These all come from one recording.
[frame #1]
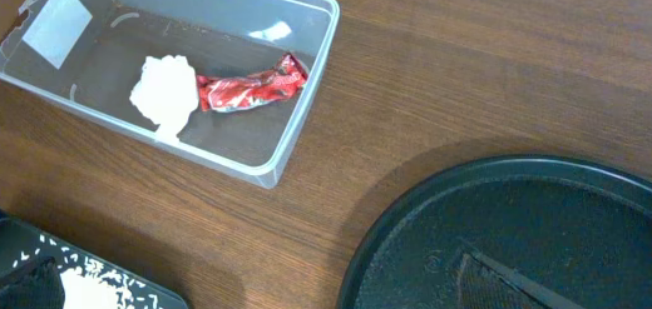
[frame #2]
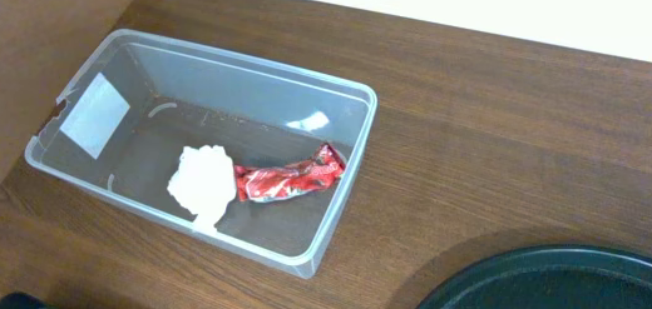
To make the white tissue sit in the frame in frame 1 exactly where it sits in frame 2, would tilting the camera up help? yes
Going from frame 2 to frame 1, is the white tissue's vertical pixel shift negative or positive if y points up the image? positive
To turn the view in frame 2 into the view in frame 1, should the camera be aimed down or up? down
